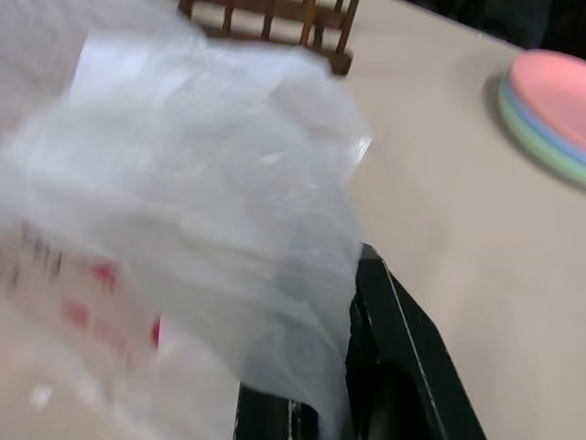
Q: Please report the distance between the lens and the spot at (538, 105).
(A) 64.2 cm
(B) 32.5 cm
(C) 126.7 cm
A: (B) 32.5 cm
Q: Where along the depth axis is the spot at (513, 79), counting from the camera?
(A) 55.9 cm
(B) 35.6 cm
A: (B) 35.6 cm
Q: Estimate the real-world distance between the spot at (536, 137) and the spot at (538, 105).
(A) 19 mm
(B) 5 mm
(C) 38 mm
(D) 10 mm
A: (C) 38 mm
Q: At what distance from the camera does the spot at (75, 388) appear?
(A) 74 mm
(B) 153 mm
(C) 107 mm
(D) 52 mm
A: (B) 153 mm
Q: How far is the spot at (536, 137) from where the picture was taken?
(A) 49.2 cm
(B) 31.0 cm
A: (B) 31.0 cm
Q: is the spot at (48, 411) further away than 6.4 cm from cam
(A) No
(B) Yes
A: (B) Yes
